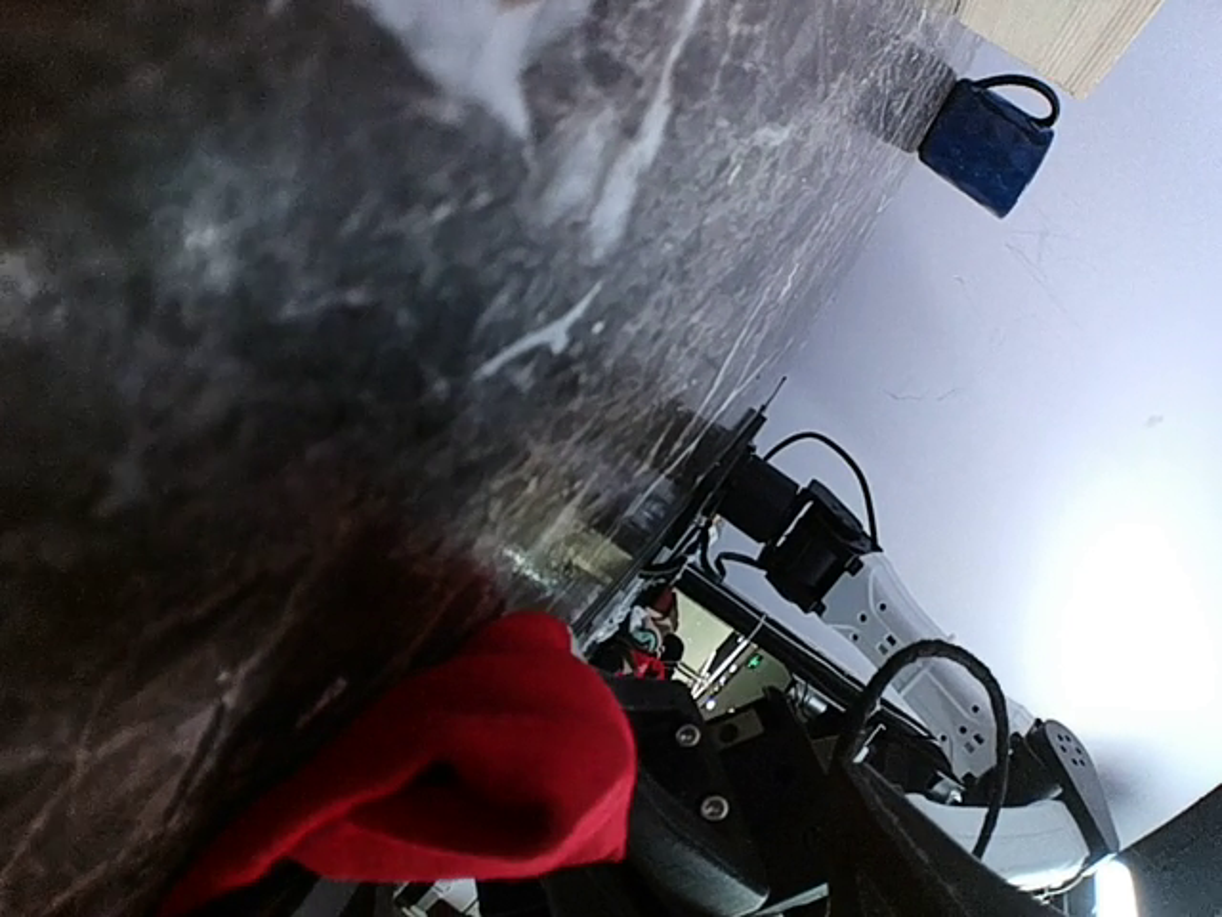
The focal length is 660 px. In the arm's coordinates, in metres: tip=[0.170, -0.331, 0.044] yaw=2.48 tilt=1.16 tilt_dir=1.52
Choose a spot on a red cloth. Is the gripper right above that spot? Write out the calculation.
Red cloth: pixel (489, 768)
Where the gripper would land: (427, 669)
Gap right in the image: about 0.000 m
Gap up in the image: about 0.025 m, ignoring height (the point only appears below the landing spot because of the viewpoint)
Image right, in the arm's axes = (cos(yaw), sin(yaw)) = (cos(2.48), sin(2.48)) = (-0.789, 0.614)
Image up, in the arm's axes = (-sin(yaw), cos(yaw)) = (-0.614, -0.789)
Move = gap right * image right + gap up * image up = 0.000 * (-0.789, 0.614) + 0.025 * (-0.614, -0.789) = (-0.015, -0.020) m
Target = tip + move = (0.170, -0.331) + (-0.015, -0.020) = (0.155, -0.351) m
Length of the move = sqrt((-0.015)^2 + (-0.020)^2) = 0.025 m
Lined up (within 0.02 m)? 0.025 >= 0.02, so no
